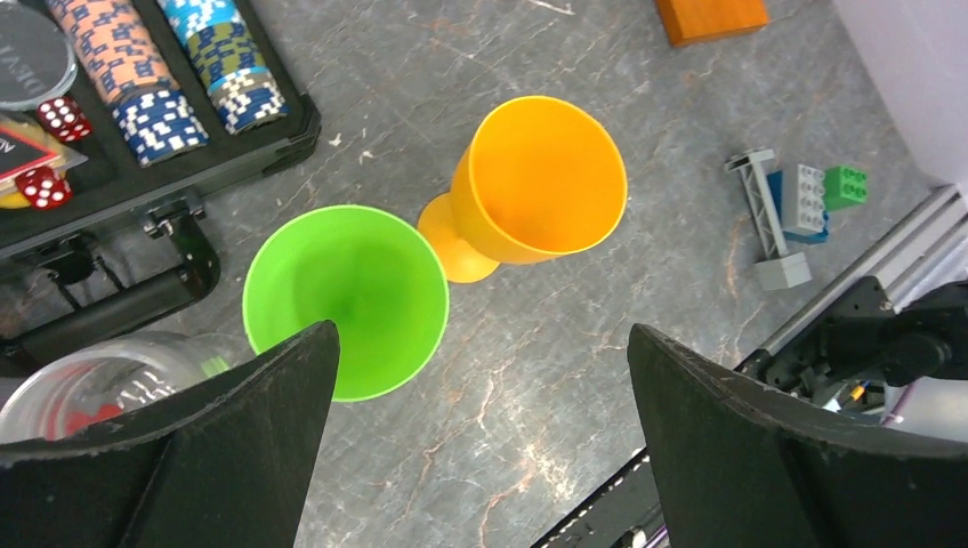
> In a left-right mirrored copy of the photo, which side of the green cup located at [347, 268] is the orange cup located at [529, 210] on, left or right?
Left.
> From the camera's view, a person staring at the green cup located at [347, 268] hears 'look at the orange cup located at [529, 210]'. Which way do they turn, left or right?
Right.
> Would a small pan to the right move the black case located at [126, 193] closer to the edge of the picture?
Yes.
